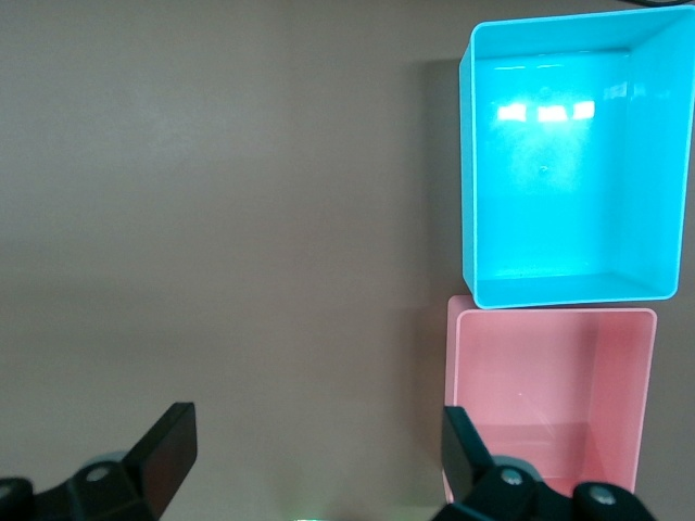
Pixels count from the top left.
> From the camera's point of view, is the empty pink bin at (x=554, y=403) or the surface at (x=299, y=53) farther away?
the empty pink bin at (x=554, y=403)
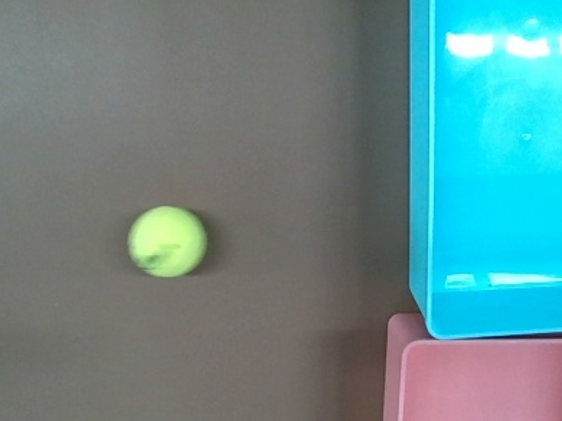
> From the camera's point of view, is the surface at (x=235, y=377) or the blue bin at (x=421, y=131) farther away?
the surface at (x=235, y=377)
